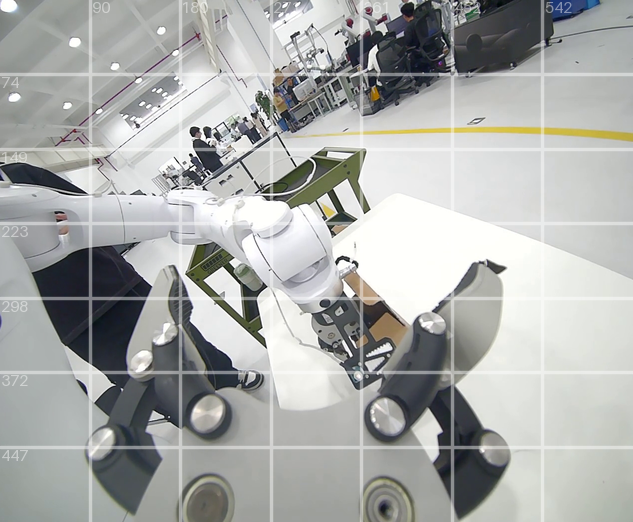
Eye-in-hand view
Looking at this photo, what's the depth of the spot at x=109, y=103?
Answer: about 16.3 ft
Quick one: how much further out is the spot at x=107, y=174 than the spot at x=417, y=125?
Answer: about 8.3 ft
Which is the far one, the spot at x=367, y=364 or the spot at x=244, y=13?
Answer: the spot at x=244, y=13
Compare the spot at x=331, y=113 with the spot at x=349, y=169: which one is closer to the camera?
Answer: the spot at x=349, y=169
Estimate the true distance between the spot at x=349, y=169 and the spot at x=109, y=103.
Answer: about 24.0 ft
